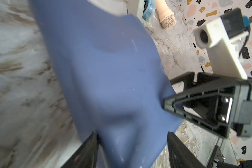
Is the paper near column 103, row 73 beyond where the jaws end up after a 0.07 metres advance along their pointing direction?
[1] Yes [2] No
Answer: 2
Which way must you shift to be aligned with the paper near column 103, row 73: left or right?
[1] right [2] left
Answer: 2
